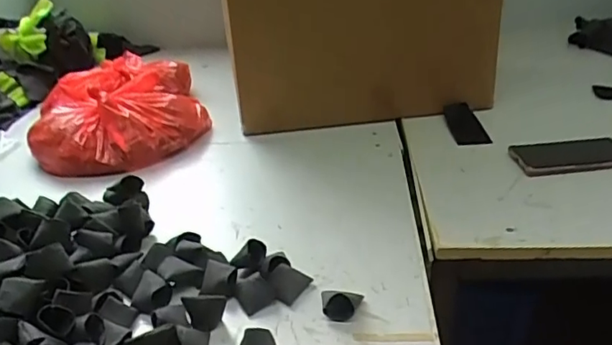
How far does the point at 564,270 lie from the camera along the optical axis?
2.197 feet

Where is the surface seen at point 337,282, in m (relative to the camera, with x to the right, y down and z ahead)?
(0.035, 0.122, 0.613)

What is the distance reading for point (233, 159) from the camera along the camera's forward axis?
864mm

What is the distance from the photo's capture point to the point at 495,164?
2.677 ft

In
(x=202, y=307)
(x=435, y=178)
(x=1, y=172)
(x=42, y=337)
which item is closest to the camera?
(x=42, y=337)

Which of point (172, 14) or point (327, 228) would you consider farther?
point (172, 14)

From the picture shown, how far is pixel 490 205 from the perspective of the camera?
721mm

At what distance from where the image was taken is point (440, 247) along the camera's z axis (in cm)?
65.6

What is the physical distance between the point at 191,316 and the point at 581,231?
0.47 metres

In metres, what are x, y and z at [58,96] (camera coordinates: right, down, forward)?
(-0.449, -0.138, 1.003)

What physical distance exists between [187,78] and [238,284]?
617mm

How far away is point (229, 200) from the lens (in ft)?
2.50

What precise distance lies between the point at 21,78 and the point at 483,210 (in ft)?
3.06

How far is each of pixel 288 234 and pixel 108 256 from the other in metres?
0.21

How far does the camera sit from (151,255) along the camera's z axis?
25.55 inches

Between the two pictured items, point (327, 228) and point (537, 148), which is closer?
point (327, 228)

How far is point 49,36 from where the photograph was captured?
118.6 cm

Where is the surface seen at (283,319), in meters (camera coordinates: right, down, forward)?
(-0.024, 0.153, 0.575)

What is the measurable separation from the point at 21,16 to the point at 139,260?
847mm

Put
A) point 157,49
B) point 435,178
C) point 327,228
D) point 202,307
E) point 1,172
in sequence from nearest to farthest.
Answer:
1. point 202,307
2. point 327,228
3. point 435,178
4. point 1,172
5. point 157,49

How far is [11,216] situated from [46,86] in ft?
1.68

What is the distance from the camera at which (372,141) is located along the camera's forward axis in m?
0.94

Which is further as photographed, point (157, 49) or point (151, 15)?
point (157, 49)
